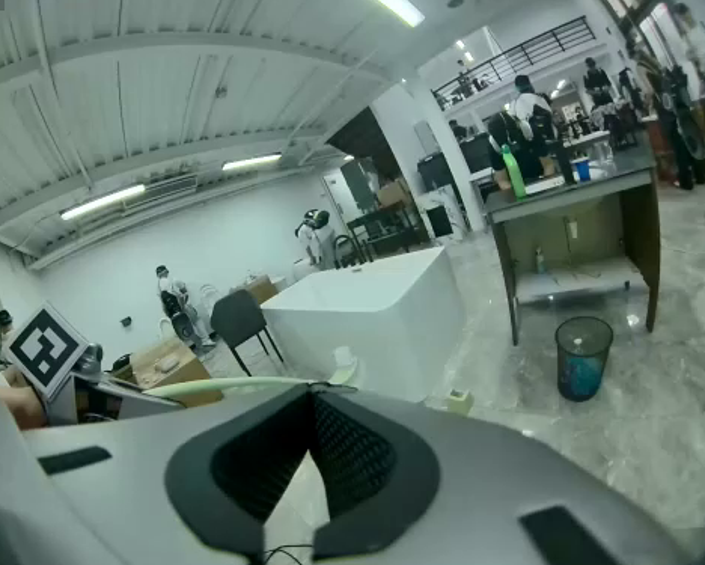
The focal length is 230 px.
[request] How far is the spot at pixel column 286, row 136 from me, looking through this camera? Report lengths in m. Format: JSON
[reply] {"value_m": 3.401}
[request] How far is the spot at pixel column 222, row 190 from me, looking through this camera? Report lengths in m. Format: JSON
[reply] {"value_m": 3.715}
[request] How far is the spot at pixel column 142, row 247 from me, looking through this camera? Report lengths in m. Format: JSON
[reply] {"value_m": 2.866}
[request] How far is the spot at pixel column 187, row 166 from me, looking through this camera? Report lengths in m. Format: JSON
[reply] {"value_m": 2.798}
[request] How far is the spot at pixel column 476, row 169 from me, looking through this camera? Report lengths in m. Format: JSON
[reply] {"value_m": 3.130}
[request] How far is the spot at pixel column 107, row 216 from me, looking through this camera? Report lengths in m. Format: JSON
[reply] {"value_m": 2.245}
